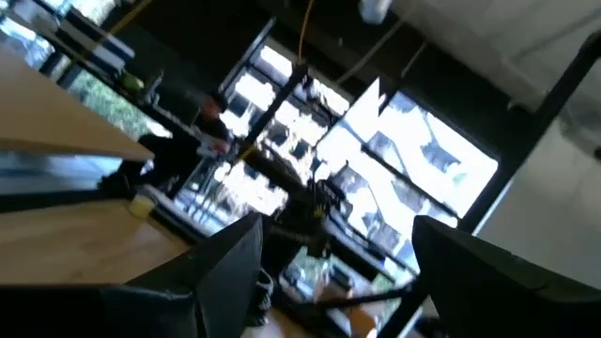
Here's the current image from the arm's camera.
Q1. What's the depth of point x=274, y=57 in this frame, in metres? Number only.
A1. 2.899

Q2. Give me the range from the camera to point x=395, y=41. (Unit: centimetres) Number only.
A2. 287.3

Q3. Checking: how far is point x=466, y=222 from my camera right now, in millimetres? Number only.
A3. 763

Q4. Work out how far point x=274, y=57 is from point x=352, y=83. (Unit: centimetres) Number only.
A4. 78.1

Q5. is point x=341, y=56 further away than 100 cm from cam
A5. yes

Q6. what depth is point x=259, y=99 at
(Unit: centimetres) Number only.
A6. 289.8

